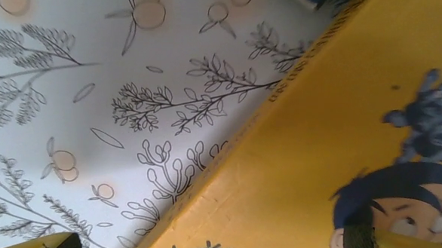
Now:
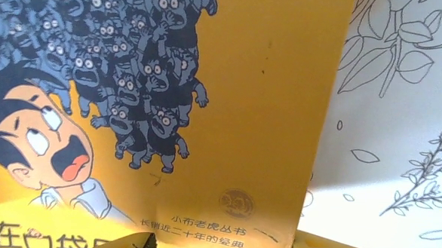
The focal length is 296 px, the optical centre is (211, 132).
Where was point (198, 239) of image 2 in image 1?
out of view
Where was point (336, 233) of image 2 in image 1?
out of view
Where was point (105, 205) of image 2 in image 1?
out of view
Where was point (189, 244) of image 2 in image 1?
out of view
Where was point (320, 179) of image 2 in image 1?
out of view
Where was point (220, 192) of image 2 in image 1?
out of view
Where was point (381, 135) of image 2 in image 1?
out of view
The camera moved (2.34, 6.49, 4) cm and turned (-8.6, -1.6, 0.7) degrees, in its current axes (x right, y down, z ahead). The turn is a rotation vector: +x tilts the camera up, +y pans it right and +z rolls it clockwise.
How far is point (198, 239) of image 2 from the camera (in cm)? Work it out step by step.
In image 1: out of view, so can't triangulate
Depth by eye ≈ 9.8 cm
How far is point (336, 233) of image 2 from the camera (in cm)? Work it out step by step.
In image 1: out of view, so can't triangulate
Depth by eye ≈ 11.4 cm
